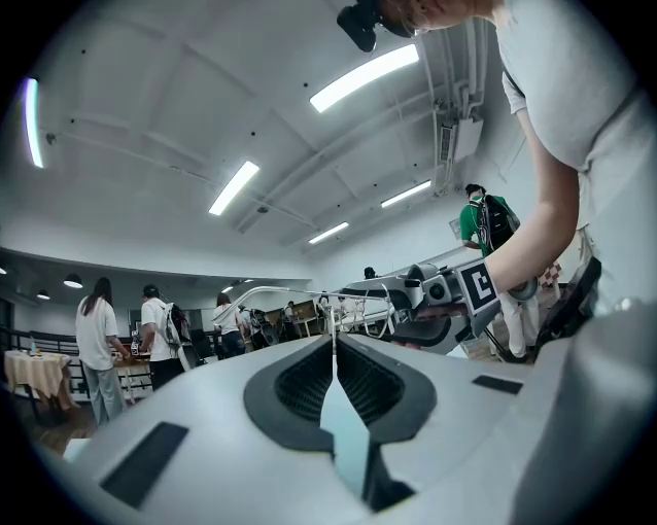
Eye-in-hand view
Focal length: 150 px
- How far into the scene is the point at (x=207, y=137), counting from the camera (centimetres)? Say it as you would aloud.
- One hundred fifty-eight centimetres.
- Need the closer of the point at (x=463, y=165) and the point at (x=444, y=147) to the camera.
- The point at (x=444, y=147).
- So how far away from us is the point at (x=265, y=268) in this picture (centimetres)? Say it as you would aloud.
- Four hundred four centimetres.
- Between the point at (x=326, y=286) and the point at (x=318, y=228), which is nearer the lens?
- The point at (x=318, y=228).
